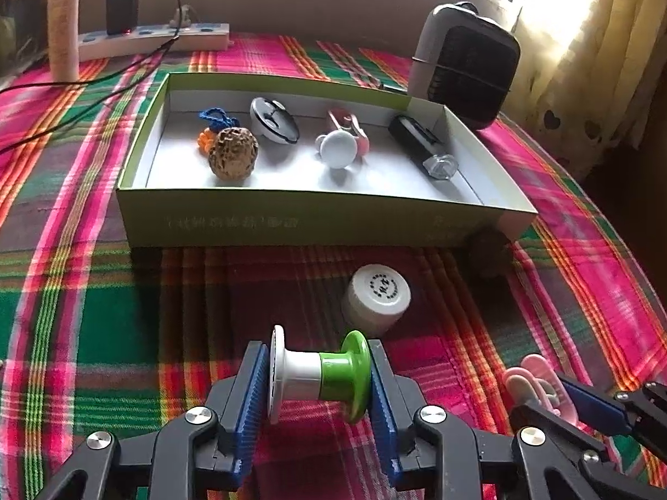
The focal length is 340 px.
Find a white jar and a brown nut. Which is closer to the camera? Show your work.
White jar: pixel (377, 298), depth ≈ 13.7 cm
Brown nut: pixel (490, 251), depth ≈ 17.6 cm
Compare the depths: 13.7 < 17.6
Closer: white jar
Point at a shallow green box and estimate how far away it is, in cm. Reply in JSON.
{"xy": [314, 221], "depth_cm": 15.6}
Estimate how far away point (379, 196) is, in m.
0.151
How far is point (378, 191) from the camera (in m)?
0.215
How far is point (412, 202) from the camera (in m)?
0.157
